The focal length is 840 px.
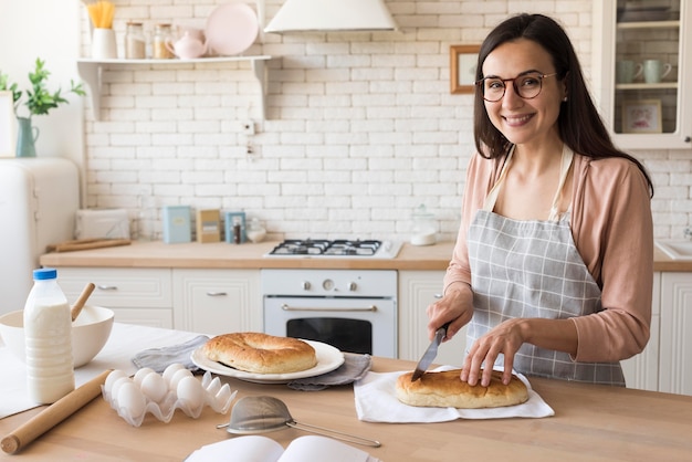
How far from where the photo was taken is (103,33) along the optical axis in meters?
4.36

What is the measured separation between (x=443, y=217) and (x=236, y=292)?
3.95 ft

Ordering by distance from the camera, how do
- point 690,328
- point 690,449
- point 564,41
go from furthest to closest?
1. point 690,328
2. point 564,41
3. point 690,449

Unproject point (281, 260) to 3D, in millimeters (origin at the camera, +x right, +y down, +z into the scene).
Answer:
(-303, 137, 3920)

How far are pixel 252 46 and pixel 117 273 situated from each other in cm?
139

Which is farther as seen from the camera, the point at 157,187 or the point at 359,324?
the point at 157,187

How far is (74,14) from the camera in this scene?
454 centimetres

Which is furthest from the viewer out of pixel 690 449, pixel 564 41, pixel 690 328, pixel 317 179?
pixel 317 179

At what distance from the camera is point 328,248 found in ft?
13.7

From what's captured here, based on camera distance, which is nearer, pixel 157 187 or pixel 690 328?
pixel 690 328

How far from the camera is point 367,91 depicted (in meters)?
4.42

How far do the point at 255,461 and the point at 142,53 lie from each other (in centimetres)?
339

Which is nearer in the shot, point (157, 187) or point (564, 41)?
point (564, 41)

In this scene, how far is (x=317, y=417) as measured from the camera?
1.72 m

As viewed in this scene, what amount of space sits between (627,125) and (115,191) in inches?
108

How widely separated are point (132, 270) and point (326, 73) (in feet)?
4.71

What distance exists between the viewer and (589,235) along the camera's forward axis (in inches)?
81.8

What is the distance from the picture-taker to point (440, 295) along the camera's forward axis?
3.88 m

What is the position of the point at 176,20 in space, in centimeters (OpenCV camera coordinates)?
(-91, -113, 450)

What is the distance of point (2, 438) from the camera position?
162 cm

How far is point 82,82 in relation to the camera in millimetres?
4551

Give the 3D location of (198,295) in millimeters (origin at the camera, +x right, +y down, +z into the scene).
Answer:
(-712, 312, 4039)

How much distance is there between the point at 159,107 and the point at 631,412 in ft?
11.3
